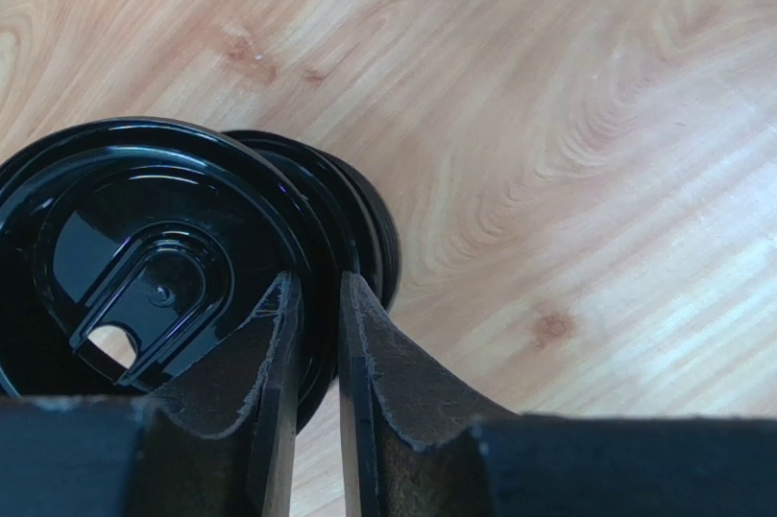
Is a right pan the correct fix for the black lid located at (133, 230) being off-centre?
[A] yes [B] no
Answer: B
If you swept your gaze across the photo from one side edge to the other, which edge, left or right, should you start from to reach the black lid located at (133, 230) as late as possible?
[A] right [B] left
Answer: A
